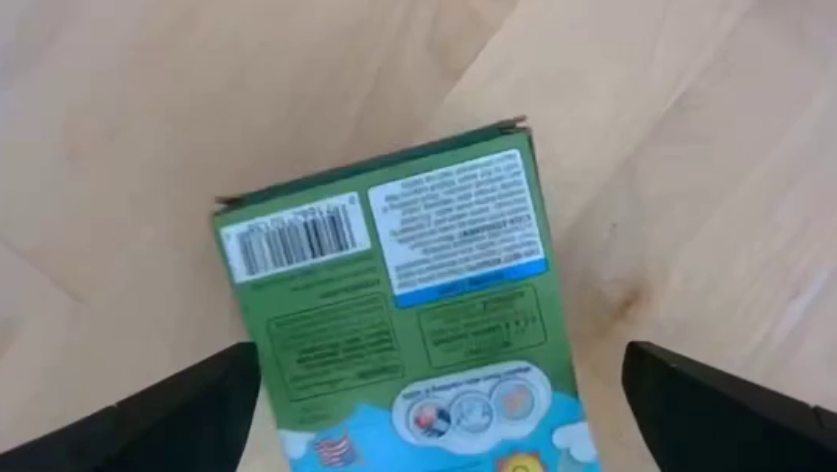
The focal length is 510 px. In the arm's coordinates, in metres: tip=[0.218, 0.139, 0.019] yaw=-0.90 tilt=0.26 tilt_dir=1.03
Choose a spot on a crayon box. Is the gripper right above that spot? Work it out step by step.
Crayon box: pixel (411, 343)
Spot straight below the gripper: (439, 359)
Error right in the picture ≈ -0.006 m
Error up in the picture ≈ 0.004 m
Picture right, in the arm's axes = (cos(yaw), sin(yaw)) = (cos(-0.90), sin(-0.90)) = (0.622, -0.783)
Picture up, in the arm's axes = (-sin(yaw), cos(yaw)) = (0.783, 0.622)
Move = error right × picture right + error up × picture up = -0.006 × (0.622, -0.783) + 0.004 × (0.783, 0.622) = (-0.001, 0.007) m
New position = tip + move = (0.218, 0.139) + (-0.001, 0.007) = (0.217, 0.146) m
Length of the move = √((-0.001)² + 0.007²) = 0.007 m
Lined up (within 0.02 m)? 0.007 < 0.02, so yes
